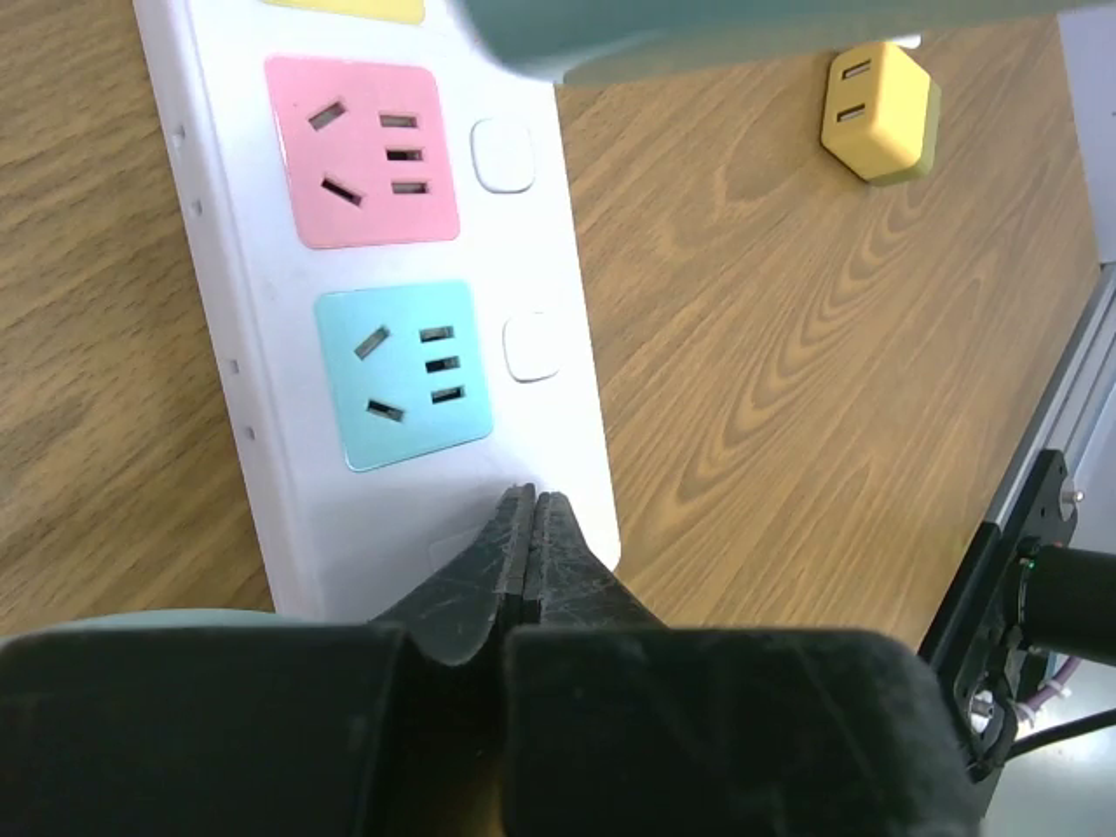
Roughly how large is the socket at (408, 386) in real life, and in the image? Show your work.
Real size ≈ 3.3 cm
Opposite edges: (390, 288), (421, 456)
Apparent size = sqrt((421 - 390)^2 + (456 - 288)^2) = 171 px
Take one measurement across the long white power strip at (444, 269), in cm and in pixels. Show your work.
Real size ≈ 7.9 cm
Opposite edges: (207, 318), (575, 243)
Apparent size = sqrt((575 - 207)^2 + (318 - 243)^2) = 376 px
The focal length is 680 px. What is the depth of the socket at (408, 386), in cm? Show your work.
Depth = focal length * real size / apparent size = 680 * 3.3 / 171 = 13.1 cm
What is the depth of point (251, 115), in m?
0.115
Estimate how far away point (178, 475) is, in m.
0.136
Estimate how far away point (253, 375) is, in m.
0.118
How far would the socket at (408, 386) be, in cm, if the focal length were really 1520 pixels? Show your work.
Depth = focal length * real size / apparent size = 1520 * 3.3 / 171 = 29.3 cm
